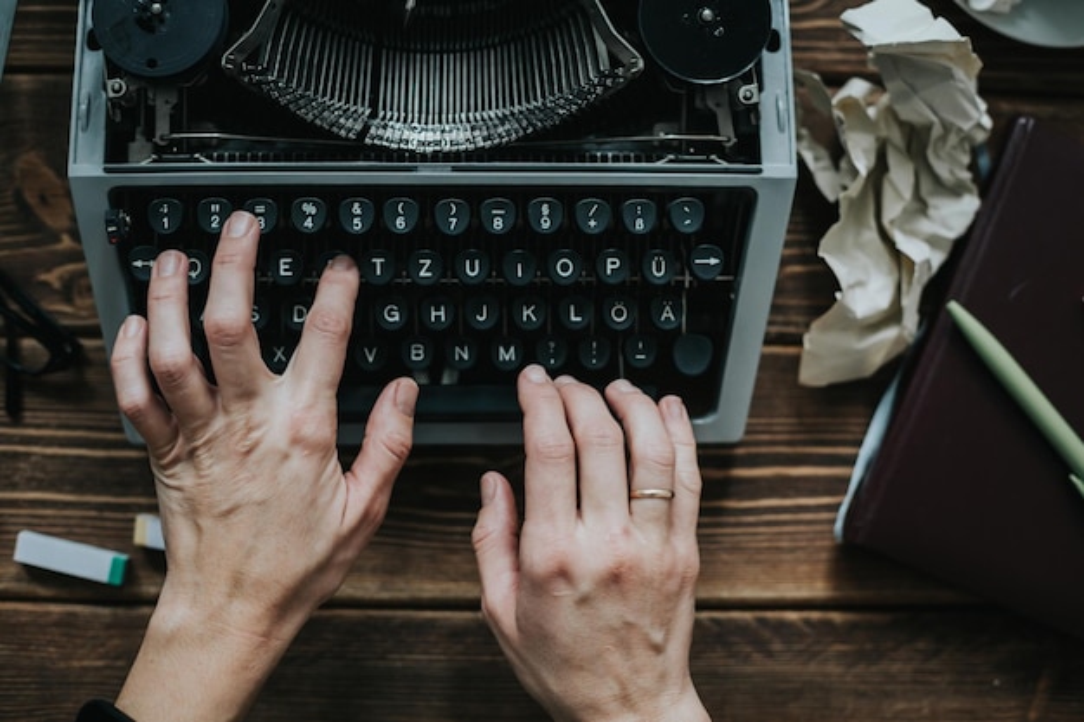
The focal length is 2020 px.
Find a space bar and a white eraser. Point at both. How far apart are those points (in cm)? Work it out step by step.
Space bar: pixel (440, 402), depth ≈ 81.9 cm
White eraser: pixel (71, 558), depth ≈ 85.2 cm
Gap across the image ≈ 17.1 cm
Depth gap = 85.2 - 81.9 = 3.3 cm
Straight-line distance = √(gap across the image² + depth gap²) = √(17.1² + 3.3²) = 17.4 cm
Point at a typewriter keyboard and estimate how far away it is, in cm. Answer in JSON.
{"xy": [475, 284], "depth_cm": 79.6}
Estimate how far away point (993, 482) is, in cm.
84.4
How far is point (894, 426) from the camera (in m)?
0.846
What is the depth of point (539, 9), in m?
0.784
